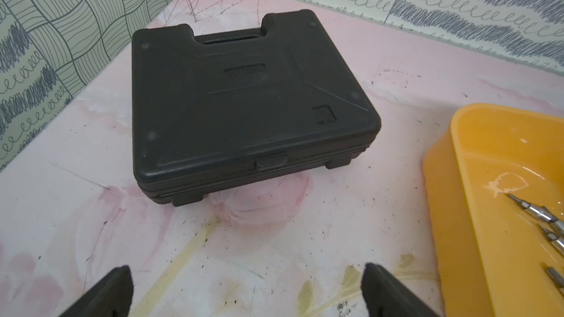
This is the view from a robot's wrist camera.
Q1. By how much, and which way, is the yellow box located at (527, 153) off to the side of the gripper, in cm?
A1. Right: 30.2 cm

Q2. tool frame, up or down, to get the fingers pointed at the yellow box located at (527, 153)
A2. Down

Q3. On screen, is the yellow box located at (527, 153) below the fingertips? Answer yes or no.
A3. No

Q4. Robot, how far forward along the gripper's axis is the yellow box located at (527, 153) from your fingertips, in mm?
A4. 167 mm

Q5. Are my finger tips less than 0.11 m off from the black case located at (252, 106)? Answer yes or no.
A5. No

